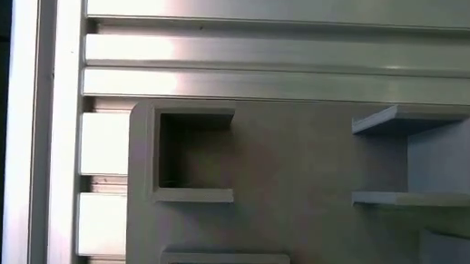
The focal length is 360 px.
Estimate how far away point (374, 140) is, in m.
0.174
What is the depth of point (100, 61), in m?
0.182
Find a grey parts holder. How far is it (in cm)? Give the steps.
Location: (443, 141)
Edges: (416, 112), (416, 205)
Size in pixels = 205 − 112 = 93 px
Actual size ≈ 3.5 cm
Distance = focal length × actual size ÷ size in pixels = 360 × 3.5 ÷ 93 = 13.5 cm
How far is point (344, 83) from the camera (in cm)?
18.1
